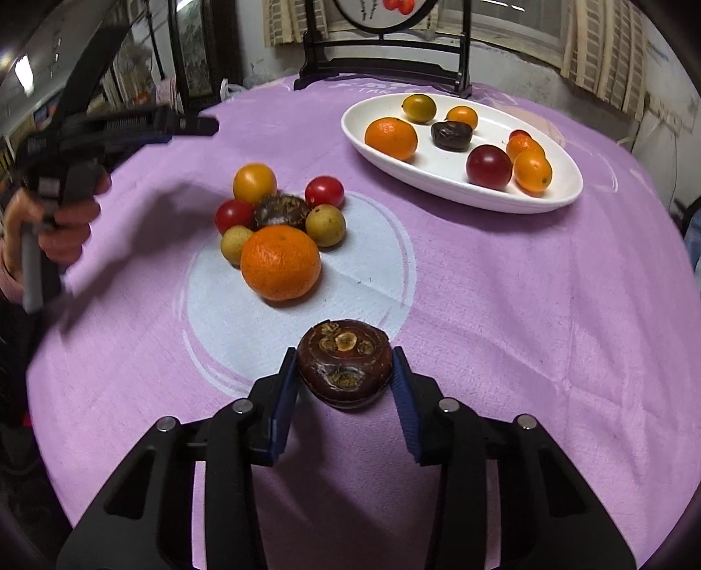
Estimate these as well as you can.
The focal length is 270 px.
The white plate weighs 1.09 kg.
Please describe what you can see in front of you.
Colourful round produce sits on a purple tablecloth and on a white plate, while a hand holds another black gripper at the left.

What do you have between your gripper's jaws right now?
A round, shiny dark brown item

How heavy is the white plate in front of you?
1.09 kg

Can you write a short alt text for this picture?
A gripper works at a purple-covered table with assorted fruit and a white plate.

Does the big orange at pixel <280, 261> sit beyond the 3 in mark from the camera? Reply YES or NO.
YES

